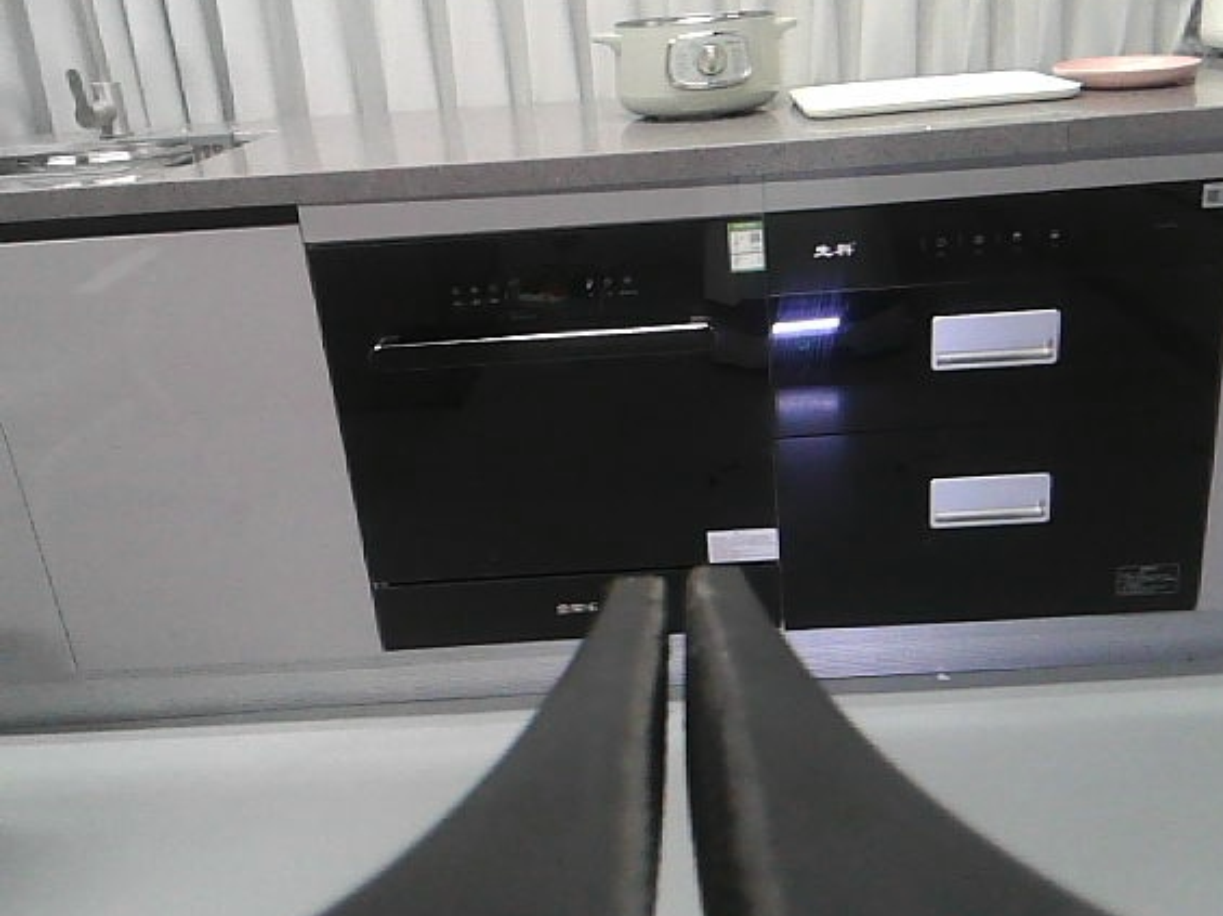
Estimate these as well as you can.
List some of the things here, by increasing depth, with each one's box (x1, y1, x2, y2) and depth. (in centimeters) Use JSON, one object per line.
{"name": "black built-in oven", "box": [310, 219, 779, 650], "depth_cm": 144.8}
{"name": "pink plate", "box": [1052, 54, 1201, 89], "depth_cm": 147.5}
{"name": "silver cooking pot", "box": [593, 11, 797, 117], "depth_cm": 147.8}
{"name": "white cutting board", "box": [790, 69, 1082, 119], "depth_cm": 152.7}
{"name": "metal sink", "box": [0, 130, 251, 186], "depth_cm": 153.8}

